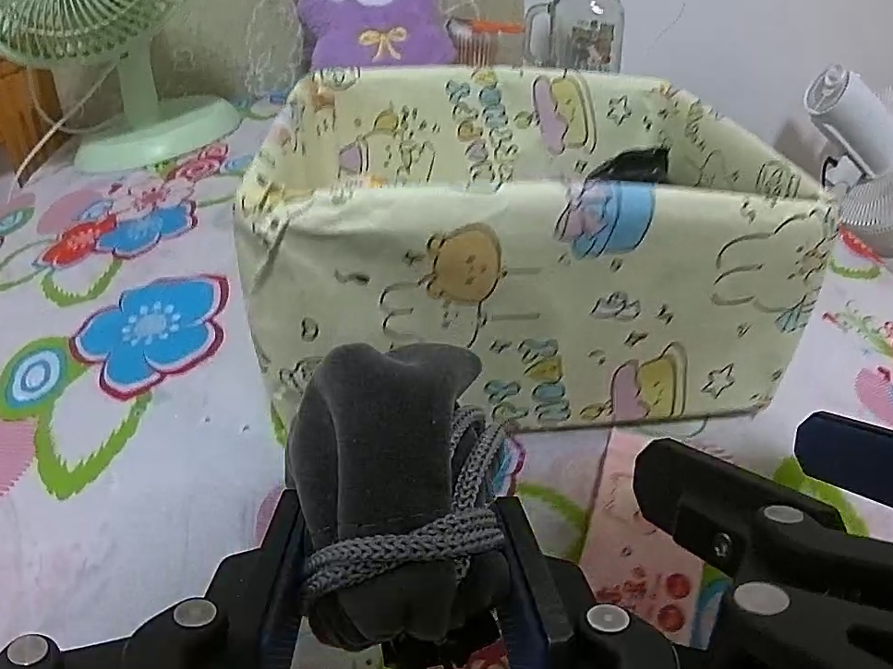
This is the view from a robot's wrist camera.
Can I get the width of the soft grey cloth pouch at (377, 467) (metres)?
Approx. 0.032 metres.

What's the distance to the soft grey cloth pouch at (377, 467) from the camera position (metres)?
Approx. 0.089 metres.

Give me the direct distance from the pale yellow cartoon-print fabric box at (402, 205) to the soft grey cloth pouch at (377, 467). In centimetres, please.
Approx. 7.6 centimetres.

